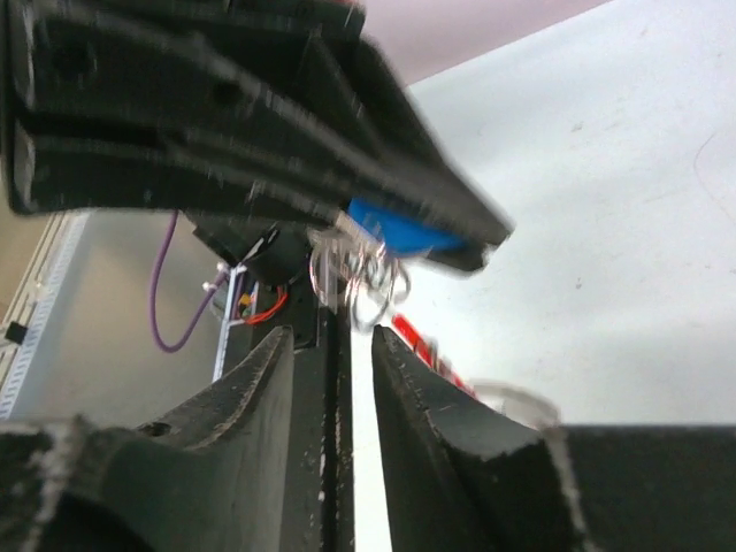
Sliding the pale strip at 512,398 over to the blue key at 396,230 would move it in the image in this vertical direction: up.
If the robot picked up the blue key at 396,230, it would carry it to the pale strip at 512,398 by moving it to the right in the frame.
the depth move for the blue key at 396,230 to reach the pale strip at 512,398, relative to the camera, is farther
